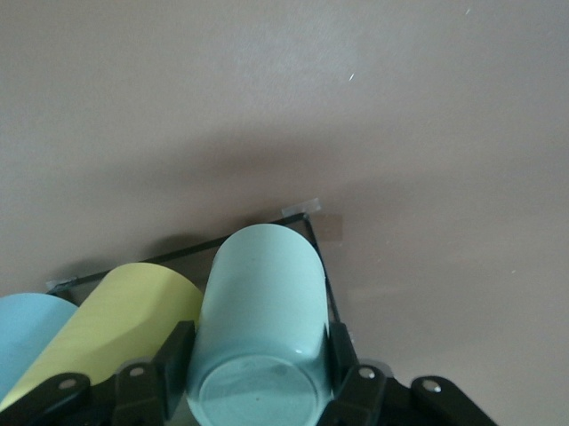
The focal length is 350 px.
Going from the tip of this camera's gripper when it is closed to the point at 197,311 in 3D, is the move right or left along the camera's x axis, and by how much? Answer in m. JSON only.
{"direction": "left", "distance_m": 0.040}

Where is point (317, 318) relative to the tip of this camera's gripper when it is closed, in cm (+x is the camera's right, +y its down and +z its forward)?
(2.5, -1.3, -1.1)

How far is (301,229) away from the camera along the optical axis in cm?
27.7

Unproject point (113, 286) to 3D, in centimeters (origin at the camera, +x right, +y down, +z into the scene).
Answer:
(-9.2, 3.8, 18.2)

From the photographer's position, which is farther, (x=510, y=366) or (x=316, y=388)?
(x=510, y=366)

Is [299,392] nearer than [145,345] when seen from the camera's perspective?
Yes

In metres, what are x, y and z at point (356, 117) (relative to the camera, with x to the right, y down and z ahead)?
(0.052, -0.072, 0.254)

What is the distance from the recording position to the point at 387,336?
314 millimetres

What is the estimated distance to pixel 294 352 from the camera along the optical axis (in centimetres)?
12.8

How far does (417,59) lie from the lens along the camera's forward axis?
24.4 cm

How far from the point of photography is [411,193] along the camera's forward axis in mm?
273

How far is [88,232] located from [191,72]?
151 mm

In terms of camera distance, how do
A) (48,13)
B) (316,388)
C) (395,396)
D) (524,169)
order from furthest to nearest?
(524,169), (48,13), (316,388), (395,396)

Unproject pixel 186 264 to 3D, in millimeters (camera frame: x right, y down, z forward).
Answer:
(-83, 41, 283)

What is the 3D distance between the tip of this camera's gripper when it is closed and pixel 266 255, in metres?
0.042

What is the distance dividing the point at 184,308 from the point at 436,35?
0.245 m

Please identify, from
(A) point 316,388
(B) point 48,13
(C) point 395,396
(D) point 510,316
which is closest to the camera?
(C) point 395,396

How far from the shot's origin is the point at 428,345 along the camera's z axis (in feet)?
1.044

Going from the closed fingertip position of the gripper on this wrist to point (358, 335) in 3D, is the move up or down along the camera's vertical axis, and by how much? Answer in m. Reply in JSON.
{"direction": "down", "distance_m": 0.051}

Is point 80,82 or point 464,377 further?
point 464,377

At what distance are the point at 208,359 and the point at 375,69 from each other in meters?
0.217

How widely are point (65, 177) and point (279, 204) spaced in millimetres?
164

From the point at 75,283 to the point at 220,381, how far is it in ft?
0.711

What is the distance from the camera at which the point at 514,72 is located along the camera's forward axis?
24.9 cm

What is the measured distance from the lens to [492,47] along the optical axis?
24.3cm

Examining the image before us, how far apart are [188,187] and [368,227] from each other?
147mm

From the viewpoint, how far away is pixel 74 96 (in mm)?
243
